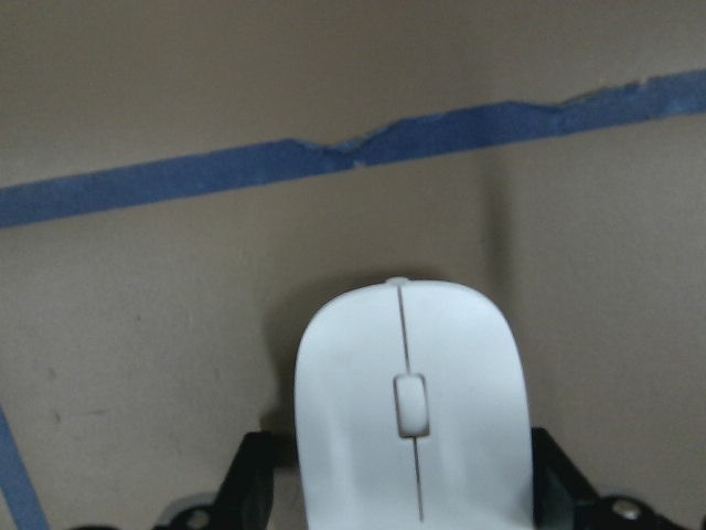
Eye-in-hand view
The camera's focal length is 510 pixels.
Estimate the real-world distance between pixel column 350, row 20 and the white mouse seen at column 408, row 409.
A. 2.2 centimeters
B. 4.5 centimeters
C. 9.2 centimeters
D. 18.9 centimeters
C
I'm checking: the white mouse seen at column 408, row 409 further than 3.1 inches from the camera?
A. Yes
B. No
A
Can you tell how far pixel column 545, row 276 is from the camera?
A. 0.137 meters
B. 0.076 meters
A
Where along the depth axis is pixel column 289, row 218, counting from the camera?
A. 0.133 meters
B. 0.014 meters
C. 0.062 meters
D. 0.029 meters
A
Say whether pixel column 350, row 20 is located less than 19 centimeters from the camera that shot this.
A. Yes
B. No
A
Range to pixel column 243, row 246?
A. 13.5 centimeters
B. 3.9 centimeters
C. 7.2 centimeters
A
